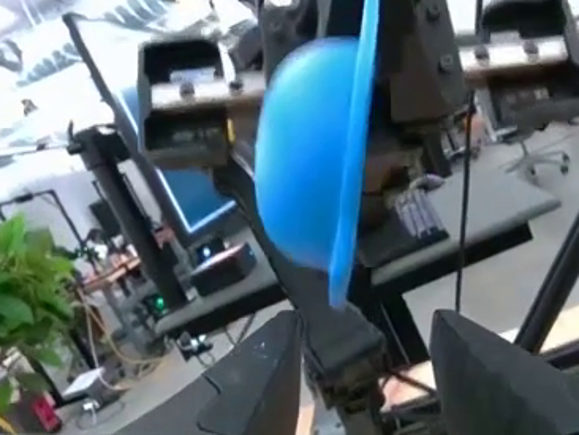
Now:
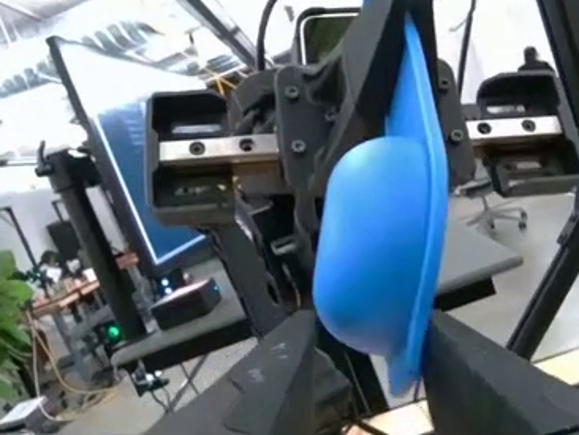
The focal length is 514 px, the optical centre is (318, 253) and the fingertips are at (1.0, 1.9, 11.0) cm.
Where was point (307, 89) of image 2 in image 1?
[292, 26]
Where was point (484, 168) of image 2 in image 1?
[487, 100]
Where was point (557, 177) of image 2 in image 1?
[561, 103]
